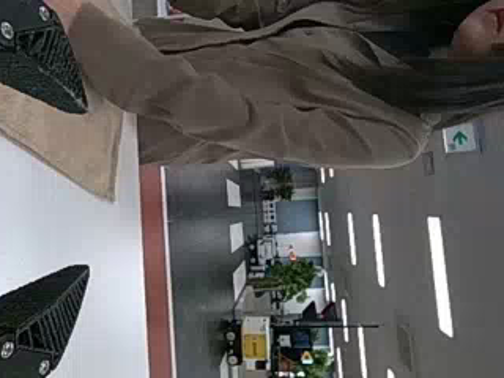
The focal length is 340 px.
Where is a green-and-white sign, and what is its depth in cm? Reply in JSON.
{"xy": [462, 137], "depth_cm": 274.0}
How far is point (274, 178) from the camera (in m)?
11.12
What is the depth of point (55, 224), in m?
0.41
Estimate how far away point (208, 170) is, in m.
5.29
